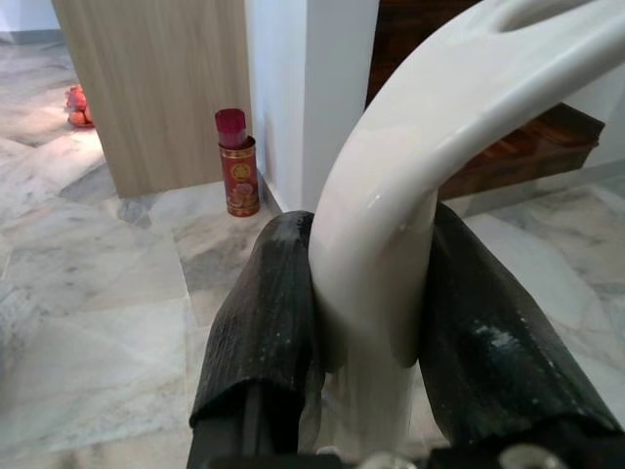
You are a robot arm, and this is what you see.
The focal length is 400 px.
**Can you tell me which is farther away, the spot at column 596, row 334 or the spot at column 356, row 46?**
the spot at column 596, row 334

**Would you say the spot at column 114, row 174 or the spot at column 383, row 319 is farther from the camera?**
the spot at column 114, row 174

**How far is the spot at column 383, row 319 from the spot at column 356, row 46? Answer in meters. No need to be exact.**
0.78 m

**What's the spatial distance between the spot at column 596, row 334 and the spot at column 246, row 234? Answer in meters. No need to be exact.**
0.89 m

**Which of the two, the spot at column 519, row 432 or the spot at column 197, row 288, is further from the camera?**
the spot at column 197, row 288

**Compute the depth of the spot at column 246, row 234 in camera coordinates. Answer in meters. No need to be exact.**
1.11 m

